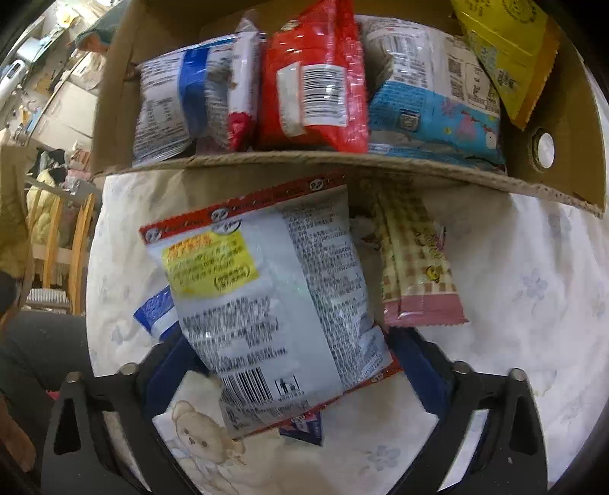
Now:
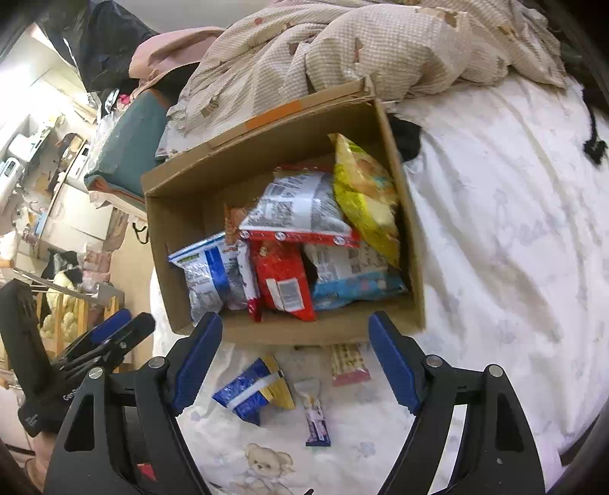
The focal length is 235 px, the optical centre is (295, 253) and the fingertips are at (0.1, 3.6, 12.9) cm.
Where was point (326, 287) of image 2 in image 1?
[403, 96]
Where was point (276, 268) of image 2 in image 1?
[307, 44]
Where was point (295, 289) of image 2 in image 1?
[336, 84]
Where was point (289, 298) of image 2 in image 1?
[319, 100]
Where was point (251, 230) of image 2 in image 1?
out of view
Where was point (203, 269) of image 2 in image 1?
[171, 63]
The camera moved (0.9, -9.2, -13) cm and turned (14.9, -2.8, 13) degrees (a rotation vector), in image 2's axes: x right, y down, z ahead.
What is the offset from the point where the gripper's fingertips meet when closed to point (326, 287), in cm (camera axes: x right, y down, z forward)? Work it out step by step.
Same point in image 1: (403, 96)
Lens distortion: too large to triangulate
Estimated depth ~ 22.7 cm
Right of the camera ~ 3.1 cm
Down from the camera ~ 3.4 cm
Offset = (right, down, depth) - fingertips = (3.1, 3.4, 22.7) - (0.1, 3.6, 12.9) = (3.0, -0.2, 9.8) cm
Between the fingers? no
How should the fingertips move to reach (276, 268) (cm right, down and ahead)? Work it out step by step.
Same point in image 1: (307, 44)
Lens distortion: too large to triangulate
Estimated depth ~ 23.5 cm
Right of the camera = (x - centre x) * depth / focal length = (276 - 295) * 23.5 / 235 = -1.9 cm
Down from the camera = (y - centre y) * depth / focal length = (268 - 253) * 23.5 / 235 = 1.5 cm
Offset = (right, down, depth) - fingertips = (-1.9, 1.5, 23.5) - (0.1, 3.6, 12.9) = (-2.0, -2.1, 10.6) cm
Between the fingers? no
